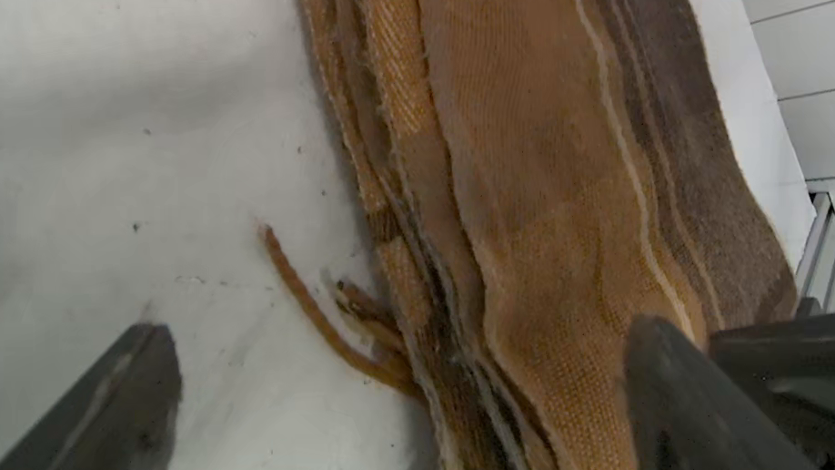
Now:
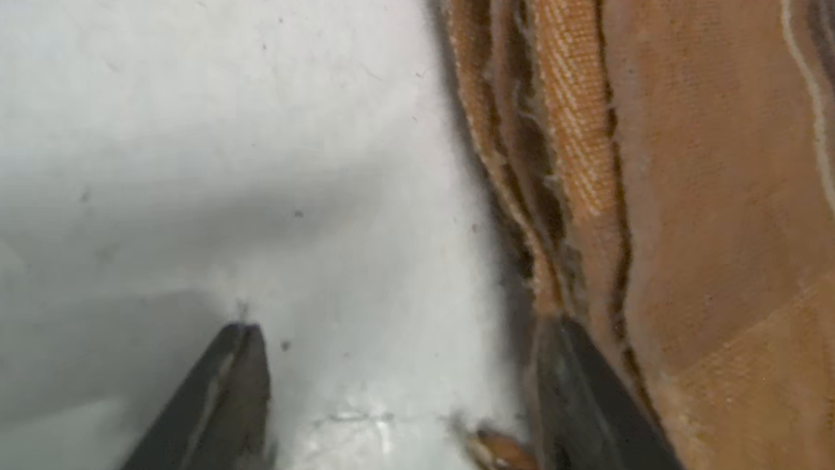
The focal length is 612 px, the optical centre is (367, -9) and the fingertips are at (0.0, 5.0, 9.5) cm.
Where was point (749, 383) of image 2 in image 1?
[535, 252]
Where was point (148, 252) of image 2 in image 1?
[22, 152]
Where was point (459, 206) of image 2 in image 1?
[287, 133]
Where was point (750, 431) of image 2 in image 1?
[531, 285]
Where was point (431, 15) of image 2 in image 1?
out of view
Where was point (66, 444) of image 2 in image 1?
out of view
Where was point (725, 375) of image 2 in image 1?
[520, 246]
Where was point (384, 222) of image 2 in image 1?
[220, 142]
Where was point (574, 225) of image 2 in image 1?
[398, 139]
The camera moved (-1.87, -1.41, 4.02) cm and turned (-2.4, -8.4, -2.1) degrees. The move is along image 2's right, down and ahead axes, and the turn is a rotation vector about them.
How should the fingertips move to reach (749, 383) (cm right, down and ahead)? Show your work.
Same point in image 1: (535, 252)
Lens distortion: small
Without the rotation = (535, 252) rotated by (2.4, 8.4, 2.1) degrees = (622, 243)
Shift in y = 243 − 383 = -140 px
Pixels from centre = 243 − (-9) = 252 px
Depth = (focal length × move down − pixels from centre × move ahead) ÷ shift = (612 × (-1.41) − 252 × 4.02) ÷ (-140) = (-862.92 − 1013.04) ÷ (-140) = -1875.96 ÷ (-140) = 13.4 cm
Right of the camera ≈ 8.4 cm
Down from the camera ≈ 8.0 cm
Offset = (right, down, depth) − fingertips = (8.4, 8.0, 13.4) − (0.0, 5.0, 9.5) = (8.4, 3.0, 3.9) cm
Between the fingers? no
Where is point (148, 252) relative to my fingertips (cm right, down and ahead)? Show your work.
Same point in image 1: (22, 152)
Lens distortion: small
Without the rotation = (22, 152) rotated by (2.4, 8.4, 2.1) degrees = (130, 105)
Shift in y = 105 − 252 = -147 px
Pixels from centre = 105 − (-9) = 114 px
Depth = (focal length × move down − pixels from centre × move ahead) ÷ shift = (612 × (-1.41) − 114 × 4.02) ÷ (-147) = (-862.92 − 458.28) ÷ (-147) = -1321.2 ÷ (-147) = 9.0 cm
Right of the camera ≈ -3.2 cm
Down from the camera ≈ 3.6 cm
Offset = (right, down, depth) − fingertips = (-3.2, 3.6, 9.0) − (0.0, 5.0, 9.5) = (-3.2, -1.4, -0.5) cm
Between the fingers? maybe
